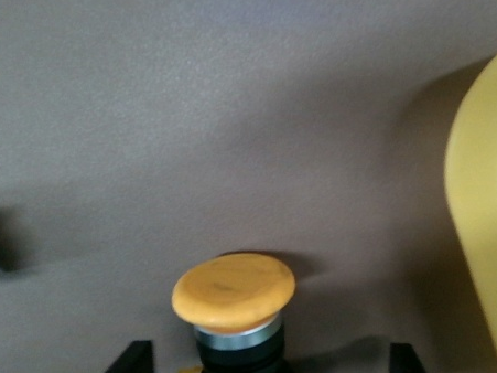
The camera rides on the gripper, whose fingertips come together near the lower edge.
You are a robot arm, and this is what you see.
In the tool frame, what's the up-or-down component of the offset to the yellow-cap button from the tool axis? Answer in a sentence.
The yellow-cap button is 3.6 centimetres up.
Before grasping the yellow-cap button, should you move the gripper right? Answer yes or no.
no
